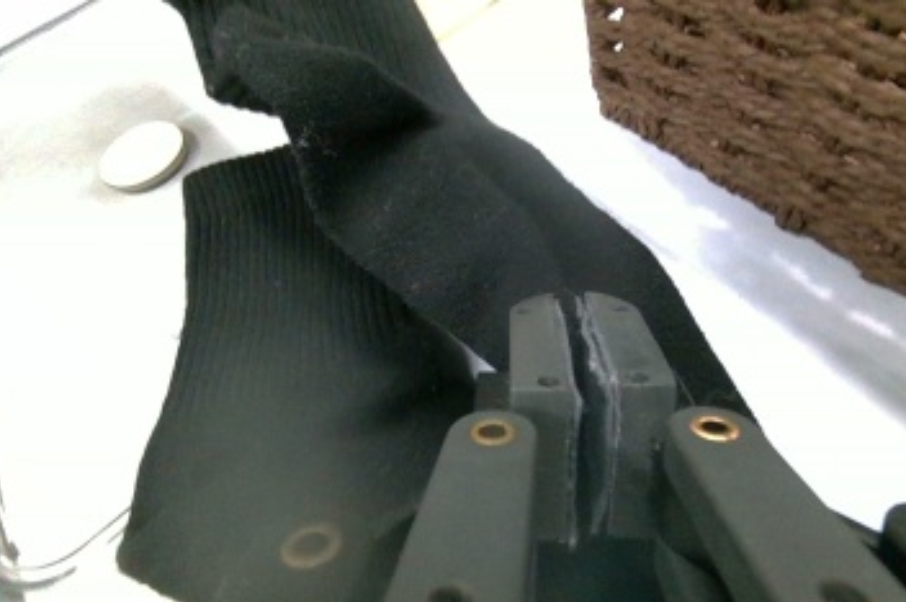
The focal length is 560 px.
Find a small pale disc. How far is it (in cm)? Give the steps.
Location: (142, 160)
Edges: (116, 186), (176, 126)
Size in pixels = √((176 − 116)² + (186 − 126)²) = 85 px
Actual size ≈ 3.4 cm
Distance from the camera = focal length × actual size ÷ size in pixels = 560 × 3.4 ÷ 85 = 22.4 cm
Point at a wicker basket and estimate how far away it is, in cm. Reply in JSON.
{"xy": [871, 111], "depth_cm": 12.7}
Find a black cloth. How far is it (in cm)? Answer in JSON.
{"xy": [377, 232], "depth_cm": 14.4}
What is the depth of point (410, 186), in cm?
14.6
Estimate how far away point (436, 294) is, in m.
0.129
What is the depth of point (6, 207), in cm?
23.1
